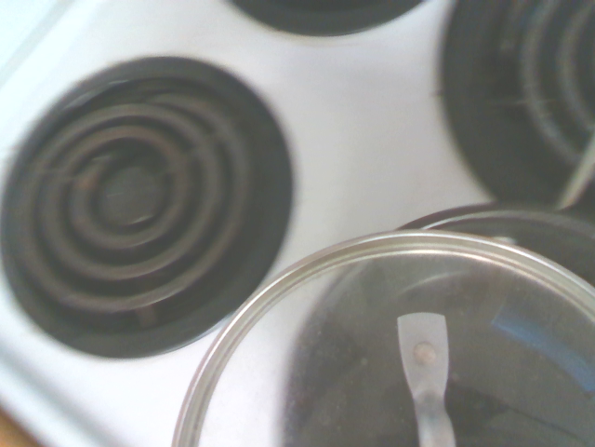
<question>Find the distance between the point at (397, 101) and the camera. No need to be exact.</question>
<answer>Looks like 35 cm.</answer>
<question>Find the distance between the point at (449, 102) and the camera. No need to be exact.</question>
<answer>Looks like 34 cm.</answer>
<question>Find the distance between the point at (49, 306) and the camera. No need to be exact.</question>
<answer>Looks like 33 cm.</answer>
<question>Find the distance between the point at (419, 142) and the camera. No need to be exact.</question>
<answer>Looks like 34 cm.</answer>
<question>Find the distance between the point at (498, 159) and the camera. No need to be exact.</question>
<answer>Looks like 33 cm.</answer>
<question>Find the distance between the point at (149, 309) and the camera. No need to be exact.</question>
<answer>Looks like 32 cm.</answer>
